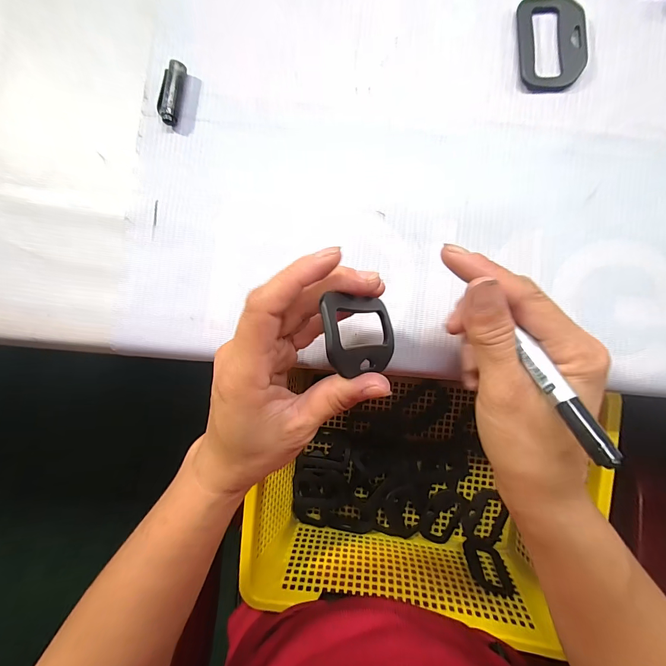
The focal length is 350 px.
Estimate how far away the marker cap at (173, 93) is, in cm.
23.7
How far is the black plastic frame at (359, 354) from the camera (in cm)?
18.0
